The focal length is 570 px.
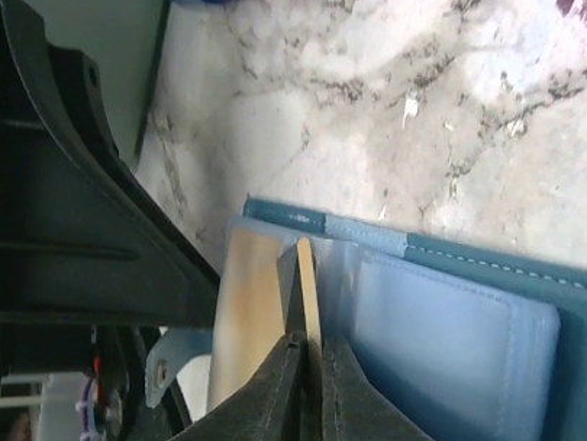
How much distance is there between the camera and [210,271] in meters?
0.223

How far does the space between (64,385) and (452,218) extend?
59.9 centimetres

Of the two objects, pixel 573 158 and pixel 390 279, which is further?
pixel 390 279

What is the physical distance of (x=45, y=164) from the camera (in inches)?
7.58

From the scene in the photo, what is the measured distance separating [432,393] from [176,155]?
0.235 metres

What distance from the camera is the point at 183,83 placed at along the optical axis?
1.035 feet

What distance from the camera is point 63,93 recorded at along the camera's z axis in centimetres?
22.9

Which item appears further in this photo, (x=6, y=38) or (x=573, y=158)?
(x=6, y=38)

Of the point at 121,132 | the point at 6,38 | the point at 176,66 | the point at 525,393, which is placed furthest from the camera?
the point at 121,132

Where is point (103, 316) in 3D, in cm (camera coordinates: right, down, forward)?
(-6.4, 3.3, 19.5)

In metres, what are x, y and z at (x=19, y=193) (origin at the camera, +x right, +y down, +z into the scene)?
(-0.088, -0.008, 0.191)

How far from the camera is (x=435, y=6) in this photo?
0.137 metres

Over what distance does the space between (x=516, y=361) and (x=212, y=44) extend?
0.225m

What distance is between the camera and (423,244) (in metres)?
0.131

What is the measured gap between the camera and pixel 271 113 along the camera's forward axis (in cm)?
21.3

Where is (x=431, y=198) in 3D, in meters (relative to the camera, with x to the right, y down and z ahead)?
(0.032, -0.005, 0.131)

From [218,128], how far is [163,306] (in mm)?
96

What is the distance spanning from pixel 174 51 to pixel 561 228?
278mm

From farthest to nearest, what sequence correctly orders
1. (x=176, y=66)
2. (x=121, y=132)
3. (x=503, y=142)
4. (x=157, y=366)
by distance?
(x=121, y=132) → (x=176, y=66) → (x=157, y=366) → (x=503, y=142)

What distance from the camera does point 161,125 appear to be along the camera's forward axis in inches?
13.76

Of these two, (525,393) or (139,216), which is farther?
(139,216)

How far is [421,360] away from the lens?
0.118 metres

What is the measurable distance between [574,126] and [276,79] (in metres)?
0.131
